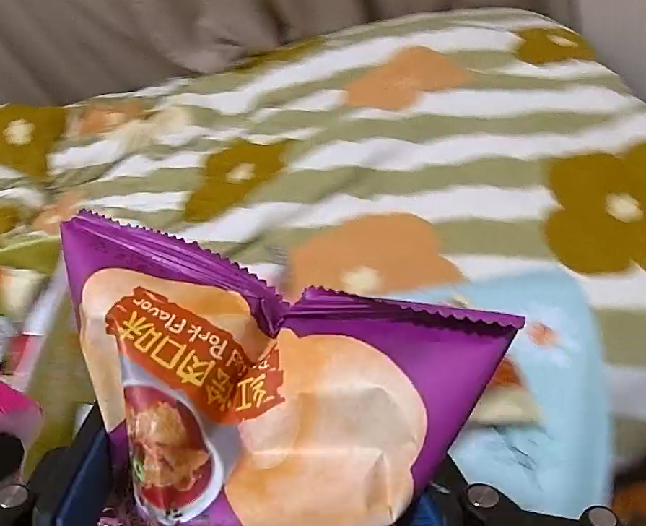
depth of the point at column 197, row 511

81 mm

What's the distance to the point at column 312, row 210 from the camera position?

694 mm

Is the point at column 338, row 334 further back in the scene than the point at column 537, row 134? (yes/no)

no

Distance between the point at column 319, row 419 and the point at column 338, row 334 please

19 mm

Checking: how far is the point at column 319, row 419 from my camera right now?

86 mm

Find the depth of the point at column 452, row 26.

912 mm

